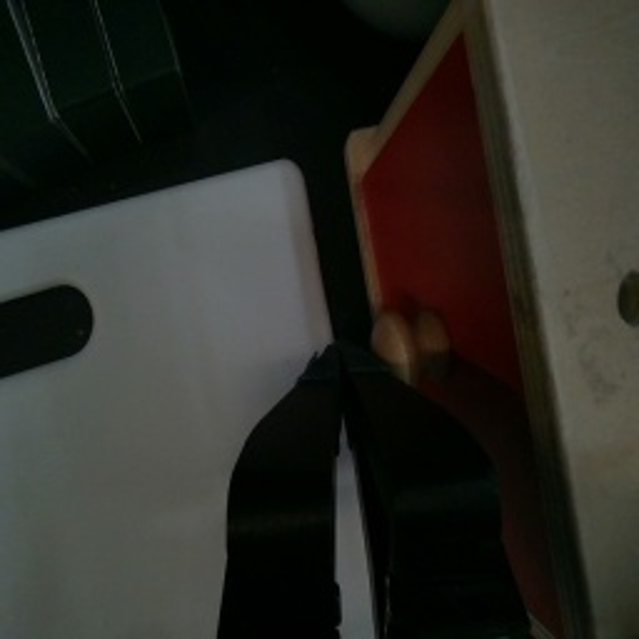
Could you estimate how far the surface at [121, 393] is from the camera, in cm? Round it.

16

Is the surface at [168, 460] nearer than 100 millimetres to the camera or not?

No

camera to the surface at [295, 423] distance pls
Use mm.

90

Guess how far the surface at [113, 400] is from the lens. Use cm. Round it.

15

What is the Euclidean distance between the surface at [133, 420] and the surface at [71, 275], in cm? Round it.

5

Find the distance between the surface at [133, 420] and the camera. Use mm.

156

